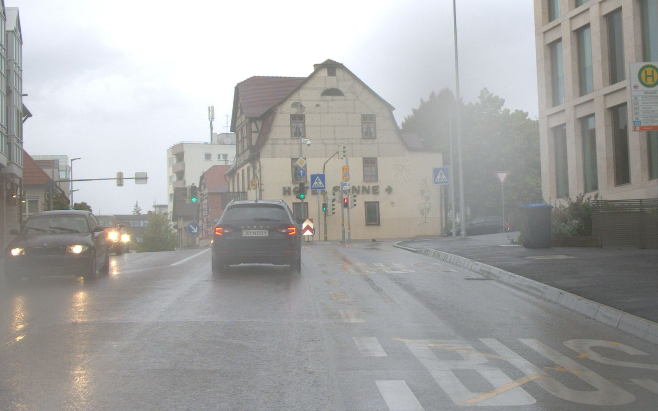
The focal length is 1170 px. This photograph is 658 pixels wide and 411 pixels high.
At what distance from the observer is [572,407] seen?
27.8 ft

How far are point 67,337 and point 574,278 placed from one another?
9.08 meters

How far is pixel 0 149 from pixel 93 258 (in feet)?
62.3

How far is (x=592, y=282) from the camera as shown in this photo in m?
17.6

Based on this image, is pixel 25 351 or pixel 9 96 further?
pixel 9 96

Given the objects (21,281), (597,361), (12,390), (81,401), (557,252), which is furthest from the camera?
(557,252)

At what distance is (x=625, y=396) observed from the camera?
8.95m

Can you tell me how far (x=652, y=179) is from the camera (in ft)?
145

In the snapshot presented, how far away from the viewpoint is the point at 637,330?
13090 millimetres

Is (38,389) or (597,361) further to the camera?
(597,361)

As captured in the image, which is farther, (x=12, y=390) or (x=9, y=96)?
(x=9, y=96)

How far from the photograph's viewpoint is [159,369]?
10067 millimetres

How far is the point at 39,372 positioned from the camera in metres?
10.0

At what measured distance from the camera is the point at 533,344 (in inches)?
473

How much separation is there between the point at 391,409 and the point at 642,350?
4.36 m

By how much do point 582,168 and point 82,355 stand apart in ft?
135

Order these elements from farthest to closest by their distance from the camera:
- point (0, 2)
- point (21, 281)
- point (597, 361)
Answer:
point (0, 2) > point (21, 281) > point (597, 361)

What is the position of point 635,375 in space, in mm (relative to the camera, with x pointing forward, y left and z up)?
(9935, -2612, -1468)

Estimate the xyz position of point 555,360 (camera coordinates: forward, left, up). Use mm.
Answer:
(10729, -2088, -1449)

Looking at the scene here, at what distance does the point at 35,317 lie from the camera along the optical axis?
14.8 meters

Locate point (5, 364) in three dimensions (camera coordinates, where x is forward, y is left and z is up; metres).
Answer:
(10.47, 2.87, -1.45)

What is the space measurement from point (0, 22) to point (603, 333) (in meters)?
32.3

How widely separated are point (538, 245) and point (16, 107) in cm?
2222
